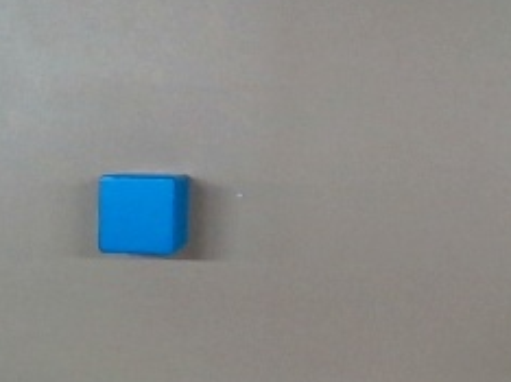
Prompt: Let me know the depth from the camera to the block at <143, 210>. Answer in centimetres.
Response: 53.6cm

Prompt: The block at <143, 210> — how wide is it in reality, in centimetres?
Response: 5.5cm

